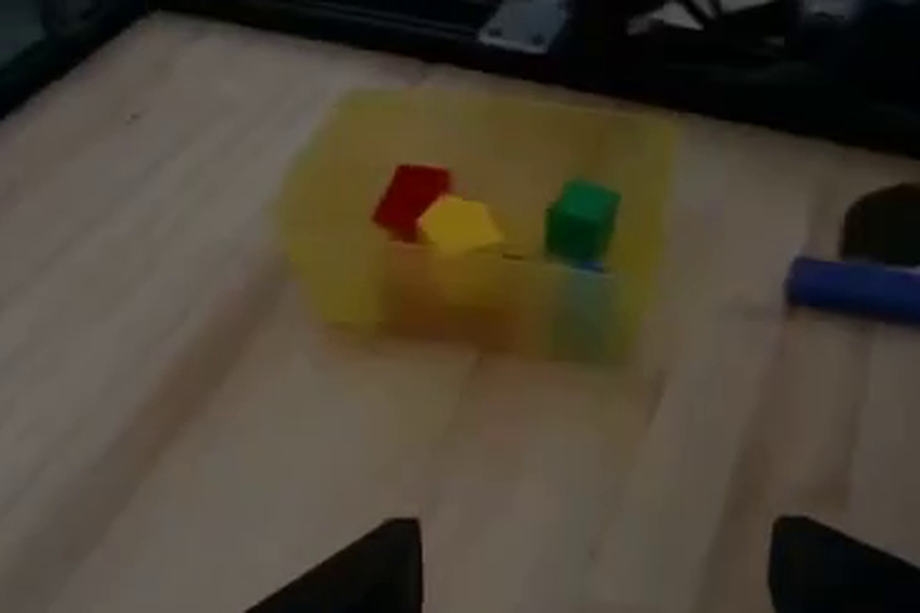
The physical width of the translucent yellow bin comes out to 19.0 centimetres.
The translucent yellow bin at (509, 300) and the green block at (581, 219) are 6.7 centimetres apart.
